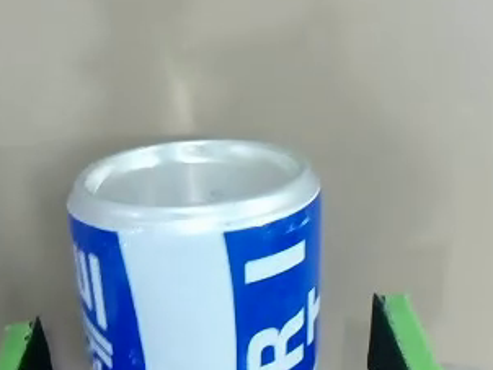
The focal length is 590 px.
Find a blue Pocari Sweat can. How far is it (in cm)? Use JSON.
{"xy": [195, 235], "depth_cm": 9.7}
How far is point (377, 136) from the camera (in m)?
0.150
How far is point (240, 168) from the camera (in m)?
0.131
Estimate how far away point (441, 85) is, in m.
0.148
